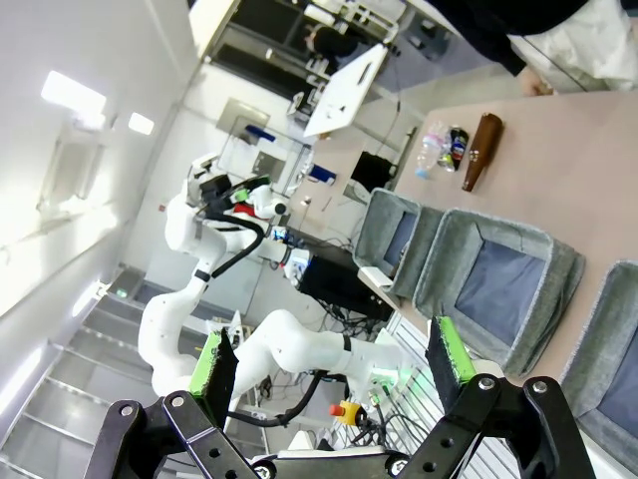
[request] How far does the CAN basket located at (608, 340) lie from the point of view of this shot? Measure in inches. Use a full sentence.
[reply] The CAN basket located at (608, 340) is at a depth of 14.2 inches.
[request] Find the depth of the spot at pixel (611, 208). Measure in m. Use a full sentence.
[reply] Measured from the camera, the spot at pixel (611, 208) is 0.438 meters away.
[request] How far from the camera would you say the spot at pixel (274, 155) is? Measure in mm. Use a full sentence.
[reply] Measured from the camera, the spot at pixel (274, 155) is 5444 millimeters away.
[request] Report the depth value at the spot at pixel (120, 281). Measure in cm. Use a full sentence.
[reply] Measured from the camera, the spot at pixel (120, 281) is 460.4 centimeters away.
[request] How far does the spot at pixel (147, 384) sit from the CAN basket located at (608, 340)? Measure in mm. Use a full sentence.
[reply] Measured in 3D, the distance from the CAN basket located at (608, 340) to the spot at pixel (147, 384) is 3713 millimeters.
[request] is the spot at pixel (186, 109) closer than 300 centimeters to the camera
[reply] no
